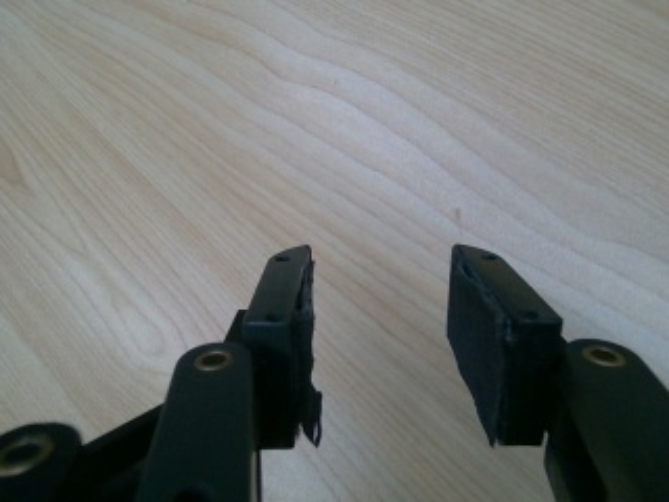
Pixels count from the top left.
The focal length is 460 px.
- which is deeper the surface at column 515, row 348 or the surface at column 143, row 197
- the surface at column 143, row 197
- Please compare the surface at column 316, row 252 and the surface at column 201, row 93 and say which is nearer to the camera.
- the surface at column 316, row 252
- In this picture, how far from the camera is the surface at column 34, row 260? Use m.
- 0.185 m
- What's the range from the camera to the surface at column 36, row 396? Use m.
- 0.166 m
